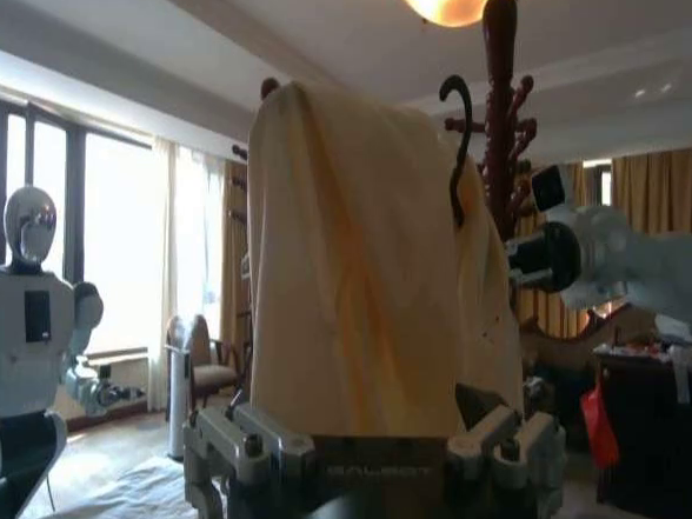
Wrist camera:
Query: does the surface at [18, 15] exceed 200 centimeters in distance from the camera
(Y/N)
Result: Y
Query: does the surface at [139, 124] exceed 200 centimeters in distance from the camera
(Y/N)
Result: Y
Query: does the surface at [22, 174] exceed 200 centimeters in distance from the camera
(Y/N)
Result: Y
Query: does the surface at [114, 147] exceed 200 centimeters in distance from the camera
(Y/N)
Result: Y
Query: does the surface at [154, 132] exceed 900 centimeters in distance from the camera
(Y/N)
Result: N
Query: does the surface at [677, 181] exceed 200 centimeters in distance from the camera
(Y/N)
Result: Y
